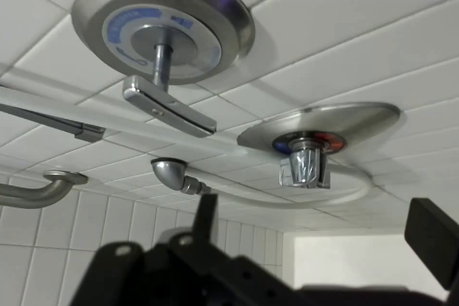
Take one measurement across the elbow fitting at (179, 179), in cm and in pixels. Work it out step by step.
True size ≈ 5.0 cm
Opposite edges: (174, 190), (187, 164)
Size in the image = √((187 - 174)² + (190 - 164)²) = 29 px
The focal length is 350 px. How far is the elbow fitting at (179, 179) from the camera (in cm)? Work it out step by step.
Depth = focal length · true size / size in the image = 350 · 5.0 / 29 = 60.3 cm
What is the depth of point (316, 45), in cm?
28.2
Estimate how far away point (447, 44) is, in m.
0.277
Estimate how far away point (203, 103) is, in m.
0.373
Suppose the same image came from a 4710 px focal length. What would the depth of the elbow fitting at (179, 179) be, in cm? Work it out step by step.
Depth = focal length · true size / size in the image = 4710 · 5.0 / 29 = 812.1 cm
